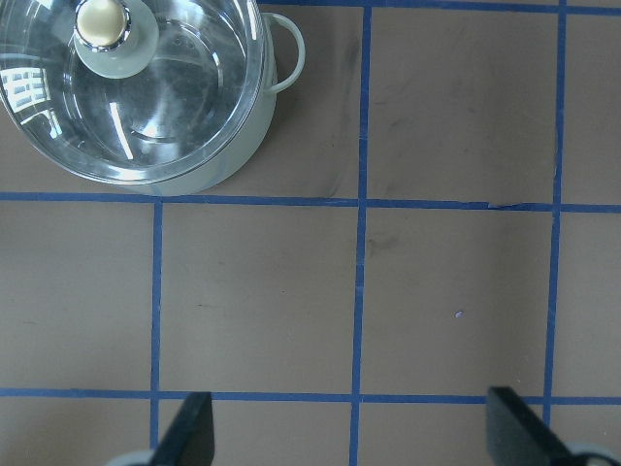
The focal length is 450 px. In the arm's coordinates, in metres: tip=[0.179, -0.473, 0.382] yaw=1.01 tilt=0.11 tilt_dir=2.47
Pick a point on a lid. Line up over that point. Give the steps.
Lid: at (128, 101)
Going straight down, the gripper lands at: (320, 286)
Gap right in the picture ~ -0.199 m
Gap up in the picture ~ 0.204 m
Picture right, in the arm's axes = (cos(yaw), sin(yaw)) = (cos(1.01), sin(1.01)) = (0.532, 0.847)
Picture up, in the arm's axes = (-sin(yaw), cos(yaw)) = (-0.847, 0.532)
Move = gap right * picture right + gap up * picture up = -0.199 * (0.532, 0.847) + 0.204 * (-0.847, 0.532) = (-0.279, -0.060) m
Goal = tip + move = (0.179, -0.473) + (-0.279, -0.060) = (-0.100, -0.533) m
Distance to move = sqrt((-0.279)**2 + (-0.060)**2) = 0.285 m
Lined up before the move (within 0.02 m)? 0.285 >= 0.02, so no
